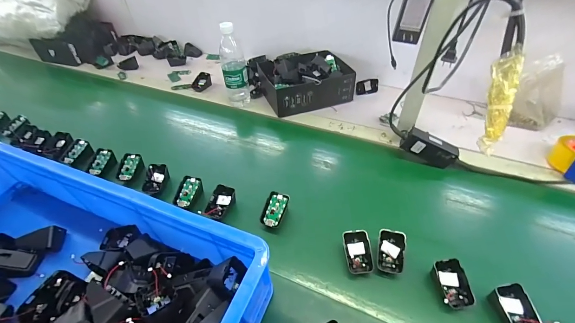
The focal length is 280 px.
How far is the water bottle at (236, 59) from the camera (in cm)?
78.2
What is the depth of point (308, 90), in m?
0.797
